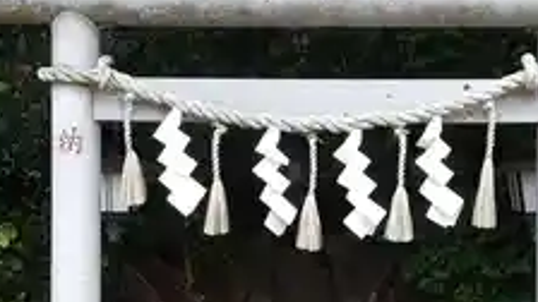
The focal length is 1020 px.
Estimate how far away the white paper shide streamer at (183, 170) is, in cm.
351.8
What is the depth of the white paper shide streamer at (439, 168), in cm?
352.5
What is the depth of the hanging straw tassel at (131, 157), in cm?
350.4
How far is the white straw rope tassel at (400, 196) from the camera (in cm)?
347.5
